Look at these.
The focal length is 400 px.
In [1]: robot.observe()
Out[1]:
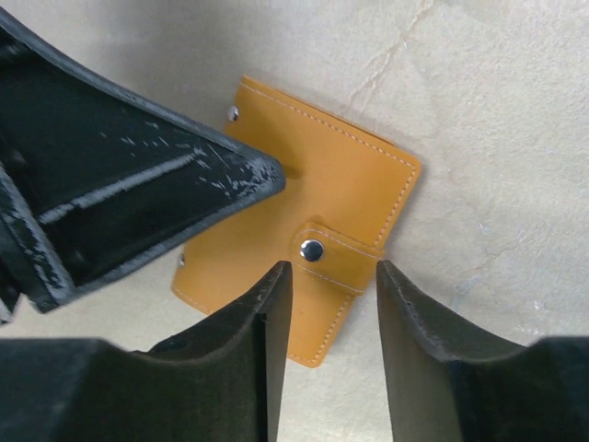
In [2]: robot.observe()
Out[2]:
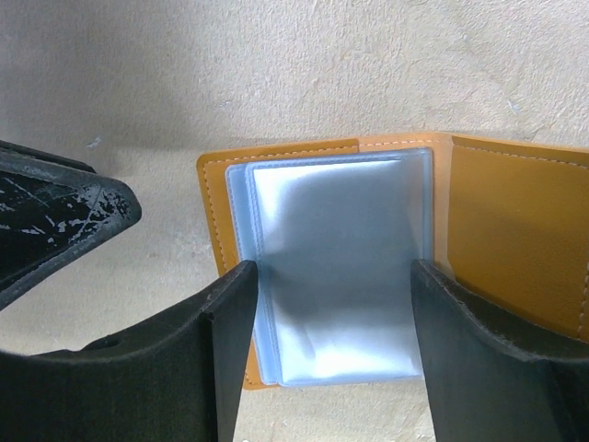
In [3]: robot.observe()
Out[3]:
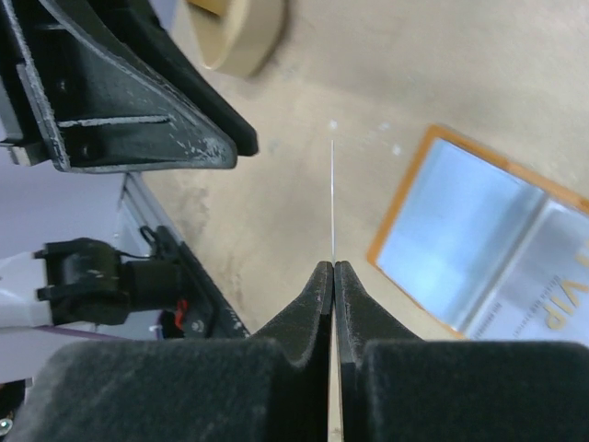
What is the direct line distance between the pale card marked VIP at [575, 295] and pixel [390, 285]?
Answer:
~0.120 meters
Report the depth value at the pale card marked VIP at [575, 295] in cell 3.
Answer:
~0.171 meters
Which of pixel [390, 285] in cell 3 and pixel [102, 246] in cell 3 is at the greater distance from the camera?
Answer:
Pixel [102, 246] in cell 3
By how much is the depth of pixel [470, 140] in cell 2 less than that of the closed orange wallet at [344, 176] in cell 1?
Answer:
0.049 meters
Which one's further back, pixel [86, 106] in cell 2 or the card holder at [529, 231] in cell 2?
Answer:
Pixel [86, 106] in cell 2
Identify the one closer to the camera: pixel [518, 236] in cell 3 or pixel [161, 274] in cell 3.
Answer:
Pixel [518, 236] in cell 3
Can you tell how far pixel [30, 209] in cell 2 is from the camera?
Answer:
~0.103 meters
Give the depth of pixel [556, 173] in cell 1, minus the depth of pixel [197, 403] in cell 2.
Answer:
0.058 meters
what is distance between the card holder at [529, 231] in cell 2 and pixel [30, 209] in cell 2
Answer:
~0.122 meters
